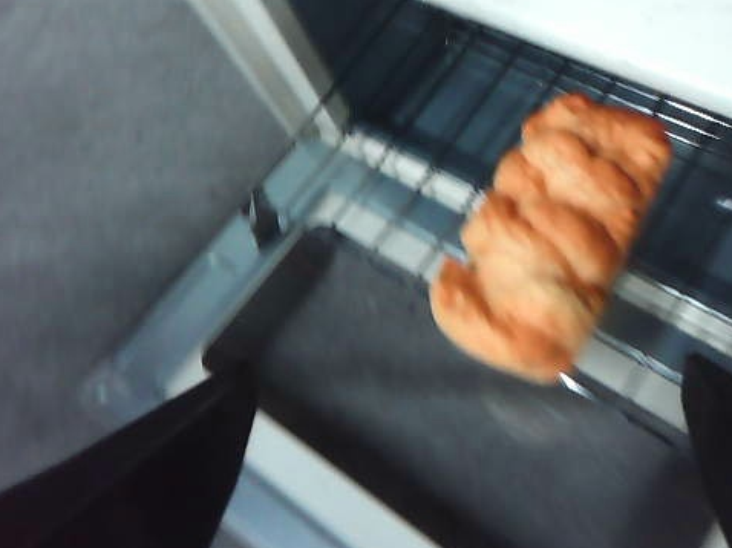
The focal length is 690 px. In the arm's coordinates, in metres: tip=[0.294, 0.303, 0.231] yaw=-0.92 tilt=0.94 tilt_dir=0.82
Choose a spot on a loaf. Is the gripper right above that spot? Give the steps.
Loaf: at (552, 233)
Where the gripper would land: (572, 533)
Gap right in the image ~ 0.010 m (measured in the arm's xy plane; from this camera angle, the point appears left of the landing spot)
Gap up in the image ~ 0.072 m
Image right, in the arm's axes = (cos(yaw), sin(yaw)) = (cos(-0.92), sin(-0.92)) = (0.606, -0.796)
Image up, in the arm's axes = (-sin(yaw), cos(yaw)) = (0.796, 0.606)
Move = gap right * image right + gap up * image up = 0.010 * (0.606, -0.796) + 0.072 * (0.796, 0.606) = (0.063, 0.036) m
New position = tip + move = (0.294, 0.303) + (0.063, 0.036) = (0.357, 0.339) m
Length of the move = sqrt(0.063**2 + 0.036**2) = 0.073 m
Lined up (within 0.02 m)? 0.073 >= 0.02, so no
